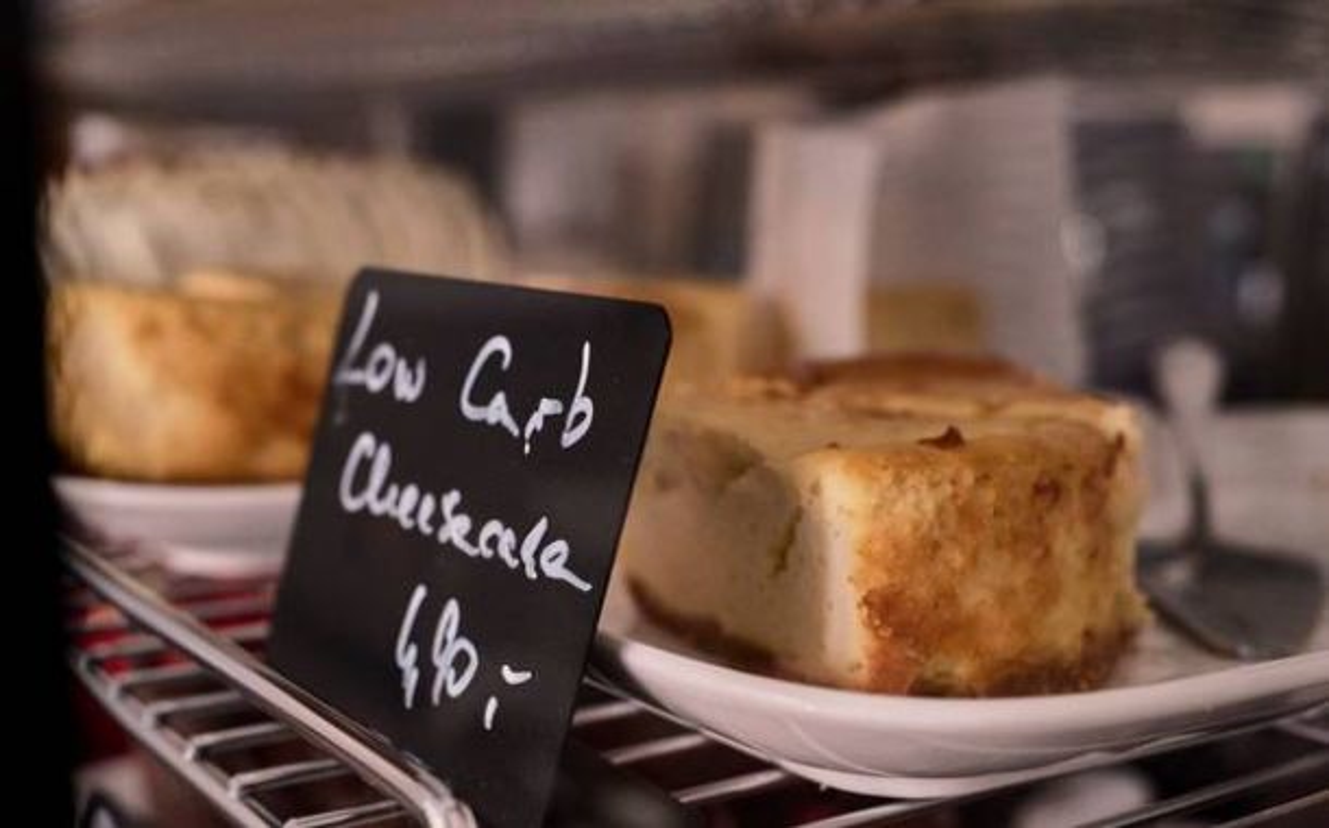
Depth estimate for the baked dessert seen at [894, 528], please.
0.553m.
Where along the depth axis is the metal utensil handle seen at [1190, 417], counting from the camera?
0.753m.
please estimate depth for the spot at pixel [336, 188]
1.010m.
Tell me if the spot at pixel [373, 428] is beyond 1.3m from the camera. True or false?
False.
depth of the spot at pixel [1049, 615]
0.576m.
